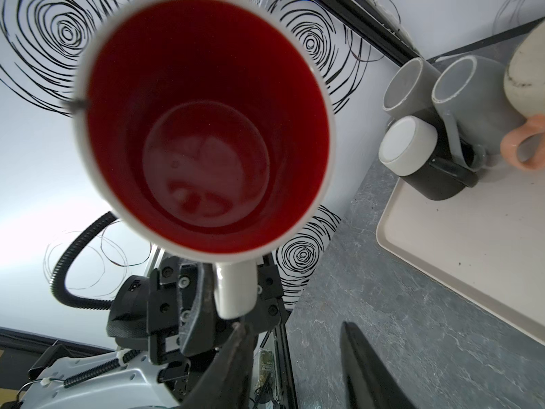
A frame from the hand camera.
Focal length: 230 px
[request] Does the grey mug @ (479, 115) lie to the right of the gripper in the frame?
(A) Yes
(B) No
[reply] A
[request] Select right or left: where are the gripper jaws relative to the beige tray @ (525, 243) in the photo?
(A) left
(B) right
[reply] A
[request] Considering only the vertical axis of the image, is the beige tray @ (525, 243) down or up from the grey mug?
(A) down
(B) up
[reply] A
